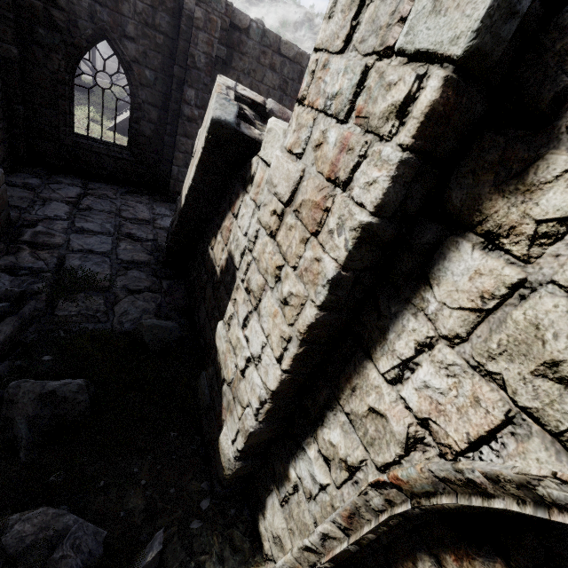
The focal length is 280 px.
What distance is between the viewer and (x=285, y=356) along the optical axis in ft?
6.96

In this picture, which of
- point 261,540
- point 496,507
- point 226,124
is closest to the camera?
point 496,507

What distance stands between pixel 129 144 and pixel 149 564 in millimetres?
10963

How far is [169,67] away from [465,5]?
10287 mm

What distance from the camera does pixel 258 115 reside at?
448 cm

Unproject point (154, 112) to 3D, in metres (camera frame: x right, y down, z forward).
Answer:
(-4.19, -5.57, 9.21)

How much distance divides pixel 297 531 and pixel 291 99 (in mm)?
12032

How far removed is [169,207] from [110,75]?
4.03 meters

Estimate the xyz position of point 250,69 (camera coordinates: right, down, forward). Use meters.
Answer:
(-1.11, -7.15, 9.47)

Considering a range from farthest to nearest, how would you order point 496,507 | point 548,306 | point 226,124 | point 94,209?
point 94,209 → point 226,124 → point 496,507 → point 548,306

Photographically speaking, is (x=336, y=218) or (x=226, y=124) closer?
(x=336, y=218)

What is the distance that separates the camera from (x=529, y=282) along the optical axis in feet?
3.86

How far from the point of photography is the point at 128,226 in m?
7.95

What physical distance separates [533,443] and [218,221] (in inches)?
179

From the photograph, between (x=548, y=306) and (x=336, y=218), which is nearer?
(x=548, y=306)

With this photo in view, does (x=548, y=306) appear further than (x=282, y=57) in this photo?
No

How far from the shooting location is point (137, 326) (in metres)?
4.98

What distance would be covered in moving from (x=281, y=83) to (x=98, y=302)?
942 cm

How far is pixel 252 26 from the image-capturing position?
8.80 m

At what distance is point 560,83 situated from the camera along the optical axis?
3.70 ft

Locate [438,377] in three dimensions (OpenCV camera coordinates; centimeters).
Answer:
(80, 49, 148)

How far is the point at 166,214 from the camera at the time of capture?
9344 mm

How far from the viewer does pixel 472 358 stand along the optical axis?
4.41 ft
